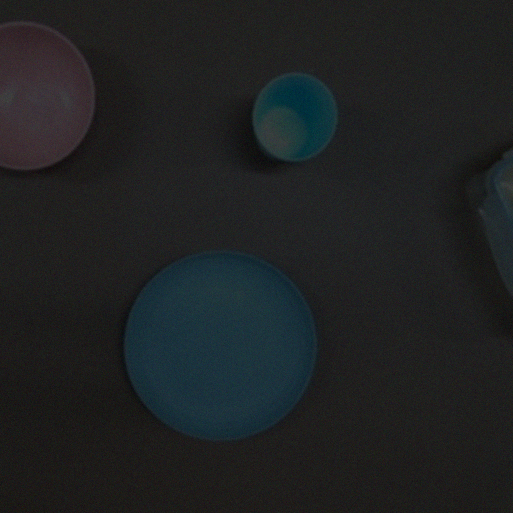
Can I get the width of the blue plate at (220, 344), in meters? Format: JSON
{"value_m": 0.205}
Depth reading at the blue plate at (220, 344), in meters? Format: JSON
{"value_m": 0.649}
